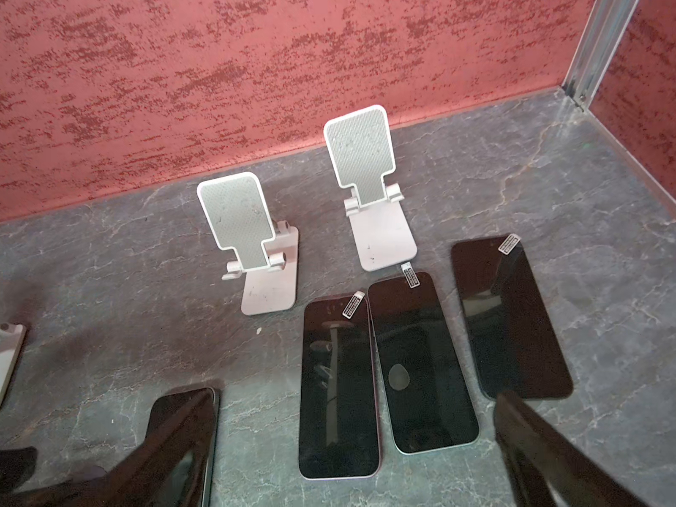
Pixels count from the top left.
[request] Tell me if the darker phone at (434, 421) would slide into a 30 mm opening without touching the sides.
[reply] No
[request] Let me know the depth of the darker phone at (434, 421).
[reply] 237 mm
[request] Give the depth of the cropped stand at (232, 196) relative to the camera.
[reply] 284 mm
